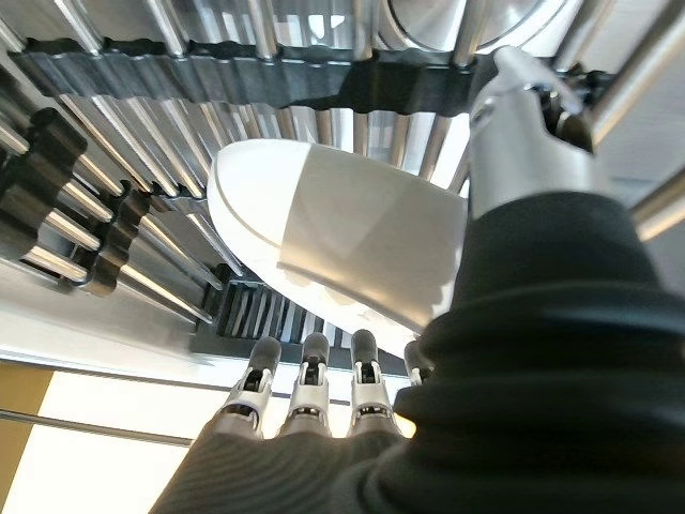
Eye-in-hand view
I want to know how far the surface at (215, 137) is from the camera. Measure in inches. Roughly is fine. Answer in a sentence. The distance between the lens and the surface at (215, 137) is 6 in.
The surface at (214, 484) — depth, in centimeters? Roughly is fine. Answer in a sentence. In camera coordinates, the surface at (214, 484) has a depth of 6 cm.
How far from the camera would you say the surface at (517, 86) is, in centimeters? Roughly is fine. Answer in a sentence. The surface at (517, 86) lies at roughly 7 cm from the camera.
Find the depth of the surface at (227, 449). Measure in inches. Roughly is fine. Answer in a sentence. The depth of the surface at (227, 449) is 3 in.
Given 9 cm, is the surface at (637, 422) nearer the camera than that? Yes.
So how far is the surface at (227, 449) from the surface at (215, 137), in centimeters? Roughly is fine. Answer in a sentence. The 3D distance between the surface at (227, 449) and the surface at (215, 137) comes to 12 cm.
